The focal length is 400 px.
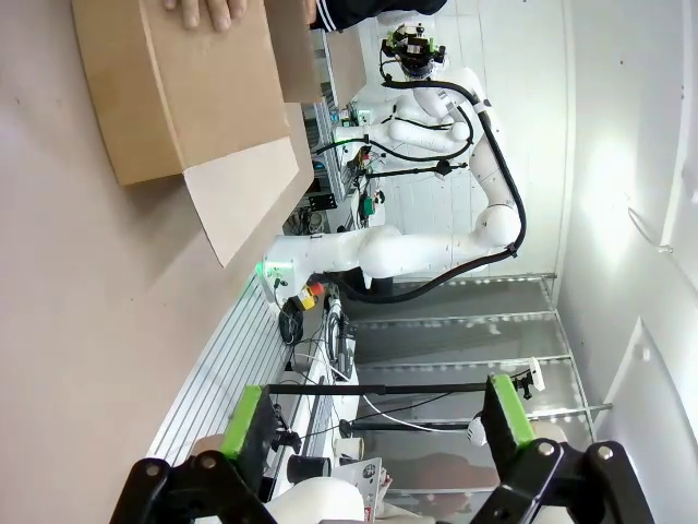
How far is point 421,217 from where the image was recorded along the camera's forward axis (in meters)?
3.711

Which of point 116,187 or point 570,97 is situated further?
point 570,97

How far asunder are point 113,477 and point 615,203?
3.297 meters

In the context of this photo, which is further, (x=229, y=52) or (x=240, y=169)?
(x=240, y=169)

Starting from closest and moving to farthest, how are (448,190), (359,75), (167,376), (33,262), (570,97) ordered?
(33,262), (167,376), (359,75), (570,97), (448,190)

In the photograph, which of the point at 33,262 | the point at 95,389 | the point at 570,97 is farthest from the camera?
the point at 570,97

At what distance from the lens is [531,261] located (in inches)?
149.73

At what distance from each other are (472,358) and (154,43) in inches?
145.40

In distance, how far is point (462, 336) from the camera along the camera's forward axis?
374.6cm

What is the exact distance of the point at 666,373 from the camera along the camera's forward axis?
199.4 cm

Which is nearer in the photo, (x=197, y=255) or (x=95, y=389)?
(x=95, y=389)

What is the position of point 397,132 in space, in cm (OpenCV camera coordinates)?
(26.4, -73.5, 205.9)

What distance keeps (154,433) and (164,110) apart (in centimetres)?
39.6

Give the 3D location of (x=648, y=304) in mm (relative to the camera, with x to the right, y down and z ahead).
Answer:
(2104, 253, 2213)

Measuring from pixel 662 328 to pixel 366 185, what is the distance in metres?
2.243

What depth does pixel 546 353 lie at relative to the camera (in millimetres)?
3459

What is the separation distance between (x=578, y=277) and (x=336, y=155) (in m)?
2.658

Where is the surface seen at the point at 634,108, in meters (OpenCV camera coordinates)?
(1.990, -1.111, 2.090)

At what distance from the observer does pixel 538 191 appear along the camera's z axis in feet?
10.989

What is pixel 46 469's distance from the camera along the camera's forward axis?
0.267 metres

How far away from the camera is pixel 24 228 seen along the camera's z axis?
0.279 meters

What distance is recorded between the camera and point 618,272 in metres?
2.604

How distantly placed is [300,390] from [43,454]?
0.608 metres
